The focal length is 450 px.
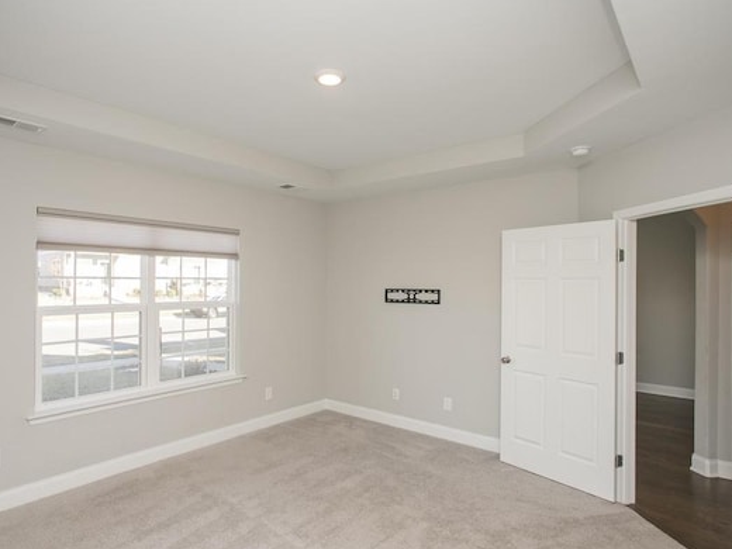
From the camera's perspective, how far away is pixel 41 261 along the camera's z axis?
3.15 metres

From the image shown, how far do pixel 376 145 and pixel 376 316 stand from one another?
6.49 ft

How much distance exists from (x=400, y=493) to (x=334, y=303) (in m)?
2.54

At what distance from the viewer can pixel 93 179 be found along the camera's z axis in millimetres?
3318

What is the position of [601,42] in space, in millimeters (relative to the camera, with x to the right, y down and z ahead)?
(1114, -1100, 2239)

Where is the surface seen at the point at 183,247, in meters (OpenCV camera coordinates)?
(-1.64, -0.25, 3.97)

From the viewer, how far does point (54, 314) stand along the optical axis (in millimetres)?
3178

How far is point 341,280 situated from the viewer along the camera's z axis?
210 inches

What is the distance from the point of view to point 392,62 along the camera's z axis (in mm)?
2414

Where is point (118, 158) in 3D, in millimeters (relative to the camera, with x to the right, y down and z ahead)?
(-1918, -900, 3396)

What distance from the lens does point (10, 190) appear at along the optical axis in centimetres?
292

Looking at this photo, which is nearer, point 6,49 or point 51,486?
point 6,49

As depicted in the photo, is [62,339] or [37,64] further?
[62,339]

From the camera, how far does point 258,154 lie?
3894 mm

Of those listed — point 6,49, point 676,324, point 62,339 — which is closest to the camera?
point 6,49

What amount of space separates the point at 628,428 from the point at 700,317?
48.8 inches

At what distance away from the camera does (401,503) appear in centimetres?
312

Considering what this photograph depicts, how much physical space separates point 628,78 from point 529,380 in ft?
7.59

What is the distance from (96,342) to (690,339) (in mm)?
7298

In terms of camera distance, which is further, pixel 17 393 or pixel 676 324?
pixel 676 324

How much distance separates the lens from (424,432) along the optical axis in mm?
4610

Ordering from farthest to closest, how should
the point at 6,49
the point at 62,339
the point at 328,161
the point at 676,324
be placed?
the point at 676,324 → the point at 328,161 → the point at 62,339 → the point at 6,49

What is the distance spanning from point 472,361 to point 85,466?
3.37 meters
